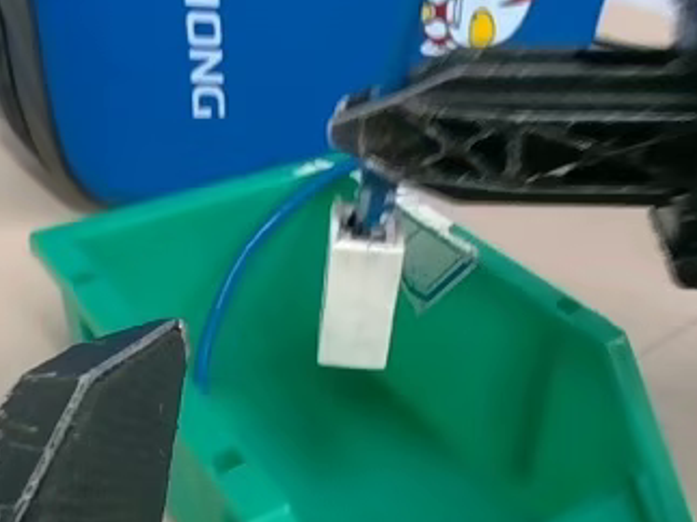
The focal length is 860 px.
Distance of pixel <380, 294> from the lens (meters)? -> 0.228
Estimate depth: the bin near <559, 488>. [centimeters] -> 24.5
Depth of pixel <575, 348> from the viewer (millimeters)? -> 226
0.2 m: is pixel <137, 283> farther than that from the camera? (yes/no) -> yes
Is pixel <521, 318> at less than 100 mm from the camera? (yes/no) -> no
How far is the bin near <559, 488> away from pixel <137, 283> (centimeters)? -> 14.8
